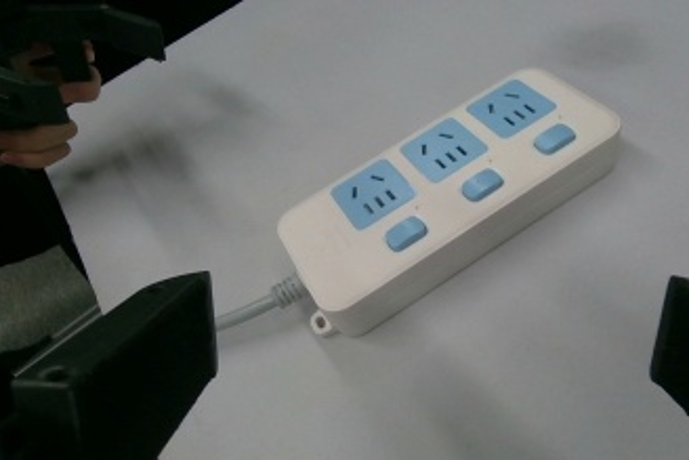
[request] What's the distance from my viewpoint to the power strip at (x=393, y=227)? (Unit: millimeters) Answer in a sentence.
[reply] The camera sees the power strip at (x=393, y=227) at a depth of 208 millimeters.
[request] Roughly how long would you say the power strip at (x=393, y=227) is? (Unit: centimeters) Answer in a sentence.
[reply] A ruler laid along the power strip at (x=393, y=227) would read about 16.5 centimeters.
